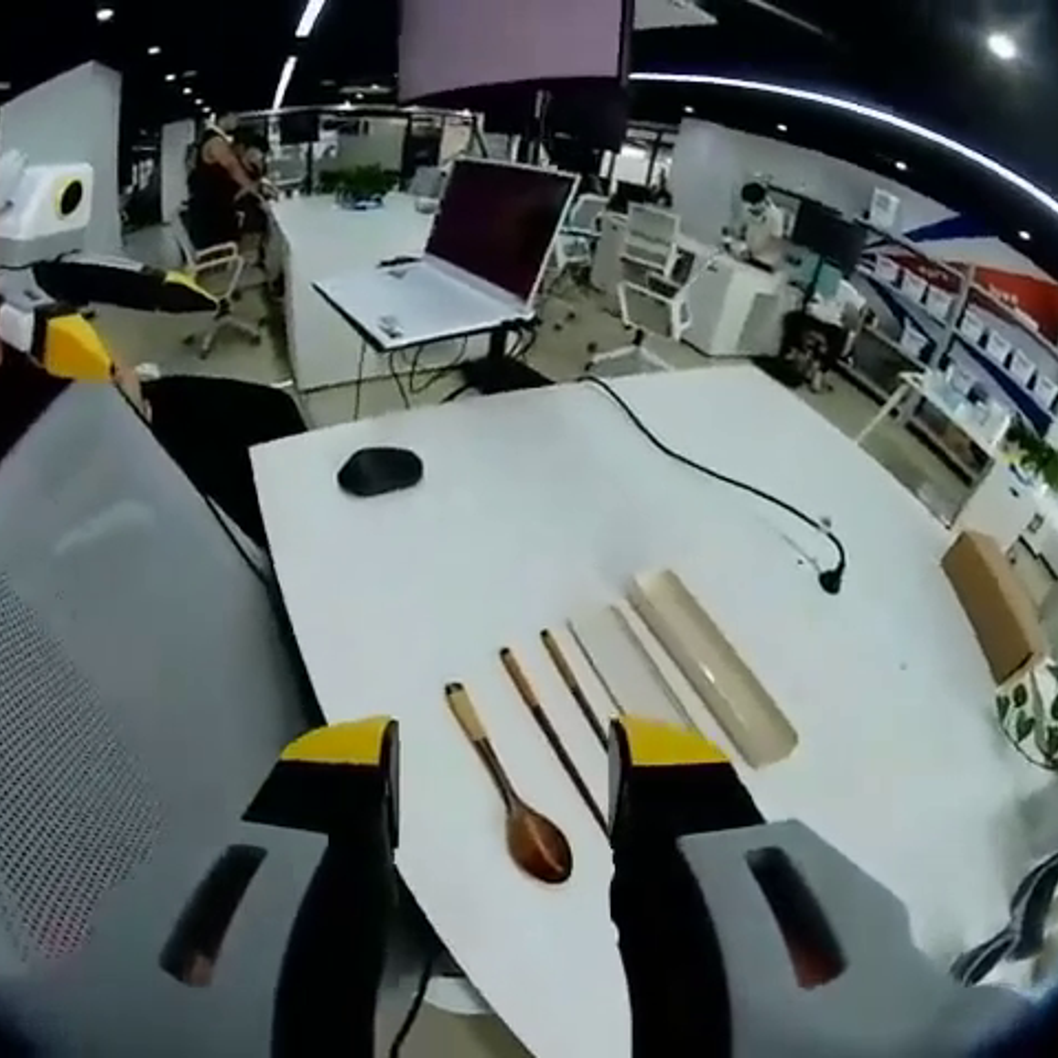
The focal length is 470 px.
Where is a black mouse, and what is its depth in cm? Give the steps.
Pixel: (378, 472)
Endpoints: (340, 472), (422, 472)
Apparent size = 422 − 340 = 82 px
Actual size ≈ 9.6 cm
Depth = focal length × actual size / apparent size = 470 × 9.6 / 82 = 55.0 cm
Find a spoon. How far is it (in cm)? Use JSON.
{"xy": [541, 849], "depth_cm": 26.8}
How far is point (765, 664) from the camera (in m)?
0.414
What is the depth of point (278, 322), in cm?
280.6
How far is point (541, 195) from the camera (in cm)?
61.3
